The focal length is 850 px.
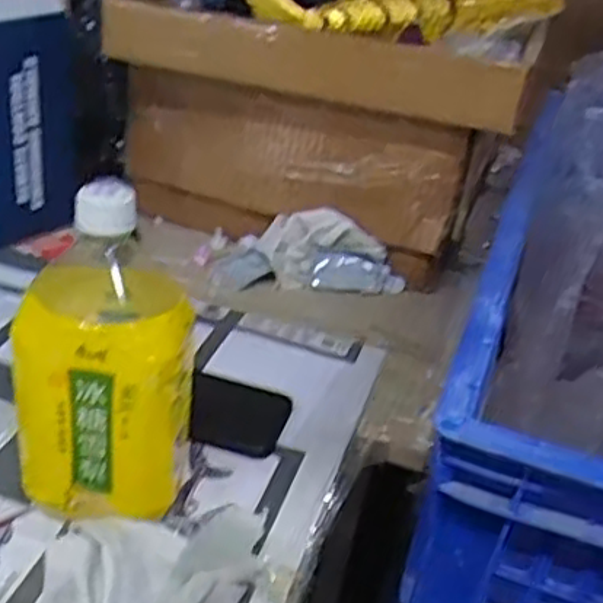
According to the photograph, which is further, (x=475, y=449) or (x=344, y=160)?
(x=344, y=160)

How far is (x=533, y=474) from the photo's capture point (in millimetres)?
480

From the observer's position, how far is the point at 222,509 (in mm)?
533

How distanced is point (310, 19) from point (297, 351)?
277 mm

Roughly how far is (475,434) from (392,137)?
0.360 m

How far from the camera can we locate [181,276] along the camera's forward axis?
79.3cm

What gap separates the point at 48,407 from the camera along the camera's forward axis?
0.460 metres

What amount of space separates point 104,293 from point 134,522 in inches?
5.42

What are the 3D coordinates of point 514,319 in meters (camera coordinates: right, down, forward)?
(0.252, 0.023, 1.039)

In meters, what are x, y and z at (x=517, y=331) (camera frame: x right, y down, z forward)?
(0.256, 0.037, 1.040)

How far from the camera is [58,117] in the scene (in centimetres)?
82.4

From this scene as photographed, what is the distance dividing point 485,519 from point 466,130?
36.6 cm

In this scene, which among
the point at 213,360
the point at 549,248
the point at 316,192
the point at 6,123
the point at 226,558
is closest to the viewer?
the point at 226,558

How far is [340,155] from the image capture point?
796 mm

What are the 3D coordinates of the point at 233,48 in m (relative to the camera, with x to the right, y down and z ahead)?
(-0.058, -0.210, 0.734)

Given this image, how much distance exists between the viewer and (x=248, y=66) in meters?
0.744

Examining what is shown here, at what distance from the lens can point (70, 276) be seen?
0.500 meters

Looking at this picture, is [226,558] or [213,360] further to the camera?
[213,360]

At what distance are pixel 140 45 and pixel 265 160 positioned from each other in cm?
15.6

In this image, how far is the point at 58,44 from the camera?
31.13 inches

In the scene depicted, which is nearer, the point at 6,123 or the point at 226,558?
the point at 226,558

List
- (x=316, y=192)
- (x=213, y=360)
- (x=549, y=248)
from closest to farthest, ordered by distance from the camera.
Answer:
(x=213, y=360) → (x=316, y=192) → (x=549, y=248)

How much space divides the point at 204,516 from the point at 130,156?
1.532 feet
